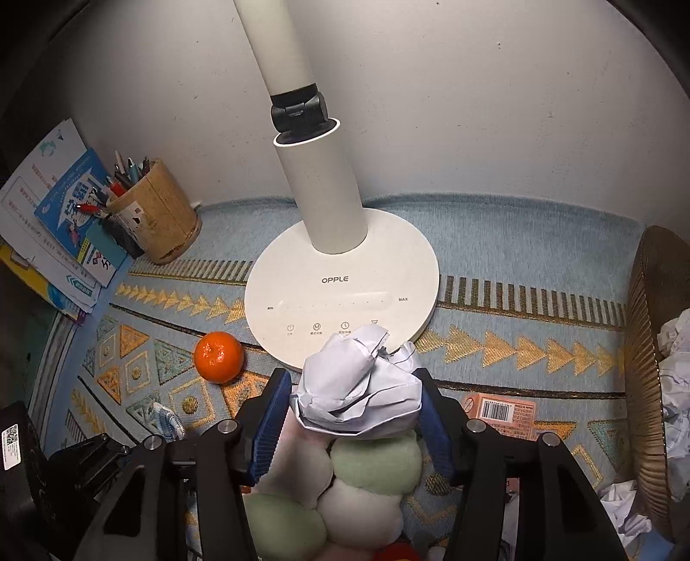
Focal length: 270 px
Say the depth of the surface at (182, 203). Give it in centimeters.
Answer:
I'd estimate 27.7 cm.
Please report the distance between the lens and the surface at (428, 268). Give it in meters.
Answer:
The surface at (428, 268) sits about 0.190 m away.
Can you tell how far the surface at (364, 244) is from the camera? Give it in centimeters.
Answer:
About 21.4 cm from the camera.
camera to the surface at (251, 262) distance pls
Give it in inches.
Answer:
10.1 in from the camera.
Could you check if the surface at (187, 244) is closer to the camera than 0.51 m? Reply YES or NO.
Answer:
YES.
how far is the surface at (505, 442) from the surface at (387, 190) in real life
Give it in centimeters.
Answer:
23.5 cm or so.
